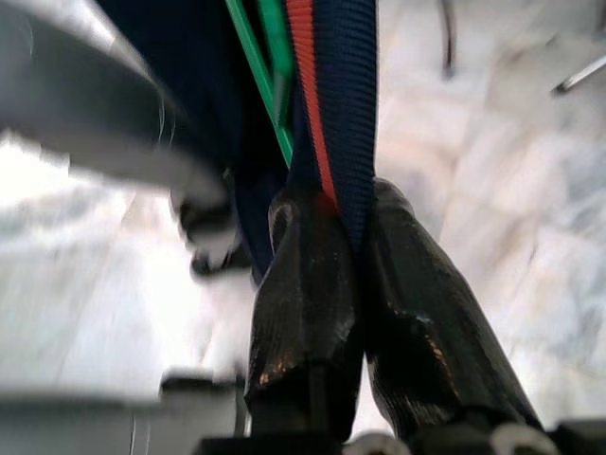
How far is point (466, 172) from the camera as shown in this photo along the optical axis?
0.890 m

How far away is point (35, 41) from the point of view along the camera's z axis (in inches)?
9.57

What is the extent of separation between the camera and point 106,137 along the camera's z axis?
0.952ft

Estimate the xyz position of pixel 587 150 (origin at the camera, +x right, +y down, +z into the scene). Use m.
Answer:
(0.659, -0.170, 0.880)

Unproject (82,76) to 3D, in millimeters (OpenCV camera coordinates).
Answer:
(-152, -101, 260)

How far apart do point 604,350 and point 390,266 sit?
2.901 feet

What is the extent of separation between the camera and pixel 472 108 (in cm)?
95.2

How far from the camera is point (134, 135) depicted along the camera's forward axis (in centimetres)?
29.8

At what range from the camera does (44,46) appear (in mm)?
247

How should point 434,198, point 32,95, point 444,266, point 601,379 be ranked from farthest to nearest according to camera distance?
point 434,198 → point 601,379 → point 32,95 → point 444,266

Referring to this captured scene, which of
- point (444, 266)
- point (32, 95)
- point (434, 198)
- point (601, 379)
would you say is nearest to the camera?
point (444, 266)

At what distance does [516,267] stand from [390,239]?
854mm

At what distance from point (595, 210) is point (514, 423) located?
98.0 centimetres

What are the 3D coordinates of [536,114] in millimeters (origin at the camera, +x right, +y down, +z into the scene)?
(568, -266, 924)

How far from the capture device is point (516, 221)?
2.743ft

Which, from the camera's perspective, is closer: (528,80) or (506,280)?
(506,280)

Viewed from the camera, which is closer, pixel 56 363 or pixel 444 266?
pixel 444 266

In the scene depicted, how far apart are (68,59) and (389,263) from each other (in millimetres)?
286

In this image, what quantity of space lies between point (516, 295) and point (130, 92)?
30.86 inches

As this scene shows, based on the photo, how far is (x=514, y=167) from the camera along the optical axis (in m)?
0.884

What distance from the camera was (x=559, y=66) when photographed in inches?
37.89

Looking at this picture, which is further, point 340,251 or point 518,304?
point 518,304

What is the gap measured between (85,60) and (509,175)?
0.878 metres
